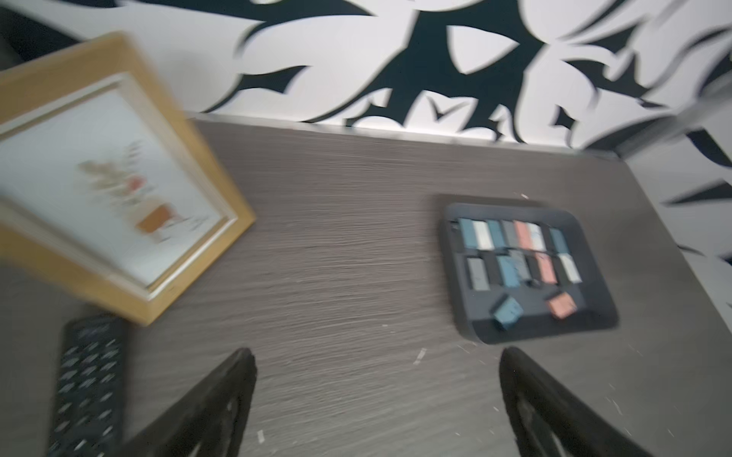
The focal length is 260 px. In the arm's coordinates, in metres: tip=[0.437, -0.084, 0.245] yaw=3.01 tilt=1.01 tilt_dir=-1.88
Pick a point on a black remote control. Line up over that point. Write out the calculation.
Black remote control: at (87, 387)
Going straight down, the gripper lands at: (317, 372)
Error right in the picture ≈ -0.196 m
Error up in the picture ≈ -0.011 m
Picture right, in the arm's axes = (cos(yaw), sin(yaw)) = (cos(3.01), sin(3.01)) = (-0.991, 0.131)
Picture up, in the arm's axes = (-sin(yaw), cos(yaw)) = (-0.131, -0.991)
Move = error right × picture right + error up × picture up = -0.196 × (-0.991, 0.131) + (-0.011) × (-0.131, -0.991) = (0.196, -0.015) m
Target = tip + move = (0.437, -0.084) + (0.196, -0.015) = (0.633, -0.099) m
Length of the move = √(0.196² + (-0.015)²) = 0.197 m
Lined up to begin with (within 0.02 m)? 0.197 ≥ 0.02, so no
